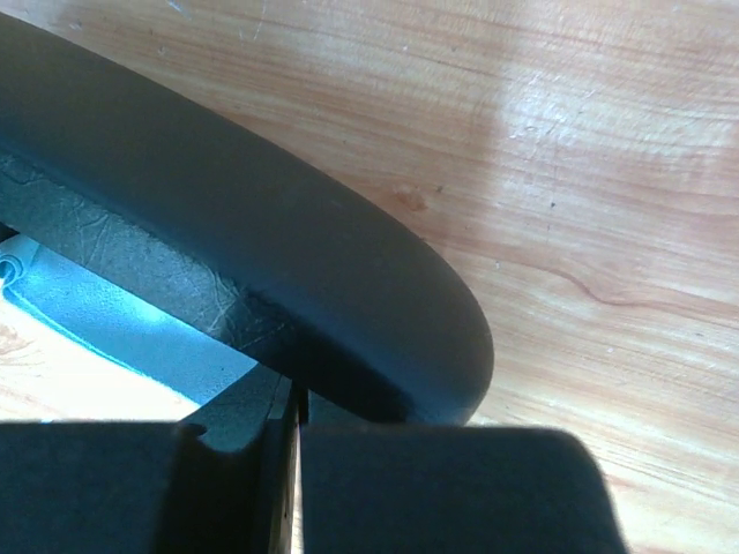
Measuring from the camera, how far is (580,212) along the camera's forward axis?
5.31 inches

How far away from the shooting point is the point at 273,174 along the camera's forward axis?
0.090 m

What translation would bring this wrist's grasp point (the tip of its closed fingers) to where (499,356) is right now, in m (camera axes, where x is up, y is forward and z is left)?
(-0.006, 0.009, -0.060)

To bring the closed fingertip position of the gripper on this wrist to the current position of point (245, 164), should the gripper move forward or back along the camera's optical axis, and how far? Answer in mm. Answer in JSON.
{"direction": "back", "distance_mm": 60}

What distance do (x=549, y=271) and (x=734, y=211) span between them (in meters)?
0.044

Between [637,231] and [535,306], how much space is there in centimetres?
3.3

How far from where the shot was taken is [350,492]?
0.101 ft

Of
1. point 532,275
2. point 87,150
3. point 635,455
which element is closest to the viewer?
point 87,150

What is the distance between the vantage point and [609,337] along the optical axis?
0.487 ft

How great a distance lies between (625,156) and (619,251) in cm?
2.5

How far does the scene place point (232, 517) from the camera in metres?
0.052

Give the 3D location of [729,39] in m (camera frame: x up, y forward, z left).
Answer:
(0.051, 0.114, -0.077)

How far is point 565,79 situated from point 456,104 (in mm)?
25

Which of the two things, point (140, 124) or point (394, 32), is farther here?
point (394, 32)

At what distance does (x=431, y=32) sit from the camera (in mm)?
122

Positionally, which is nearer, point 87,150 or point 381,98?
point 87,150

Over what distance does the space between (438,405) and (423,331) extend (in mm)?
13

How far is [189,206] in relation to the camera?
0.251ft

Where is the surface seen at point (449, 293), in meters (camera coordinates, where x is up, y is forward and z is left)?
(-0.003, 0.100, -0.016)

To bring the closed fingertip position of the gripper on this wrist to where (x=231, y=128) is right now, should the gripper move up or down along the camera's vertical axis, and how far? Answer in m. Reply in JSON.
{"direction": "up", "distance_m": 0.047}

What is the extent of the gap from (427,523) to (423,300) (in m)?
0.064

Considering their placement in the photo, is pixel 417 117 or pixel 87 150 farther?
pixel 417 117

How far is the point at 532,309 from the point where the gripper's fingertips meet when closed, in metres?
0.068

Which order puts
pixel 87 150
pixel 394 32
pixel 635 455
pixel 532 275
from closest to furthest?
pixel 87 150 < pixel 394 32 < pixel 532 275 < pixel 635 455

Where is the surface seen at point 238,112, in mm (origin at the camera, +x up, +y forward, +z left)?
(47, 137, 37)

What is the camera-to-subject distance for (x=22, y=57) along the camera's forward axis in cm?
7.8

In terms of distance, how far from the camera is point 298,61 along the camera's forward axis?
0.423ft
